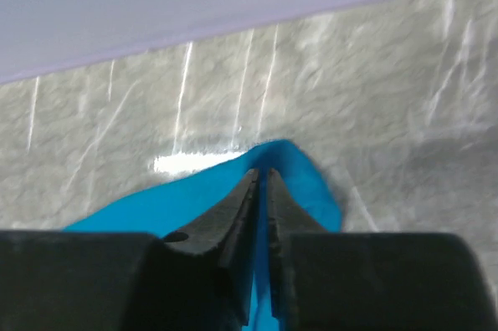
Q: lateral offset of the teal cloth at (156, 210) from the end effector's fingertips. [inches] Close to 3.1 in to the left.
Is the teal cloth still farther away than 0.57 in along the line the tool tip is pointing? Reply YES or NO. YES
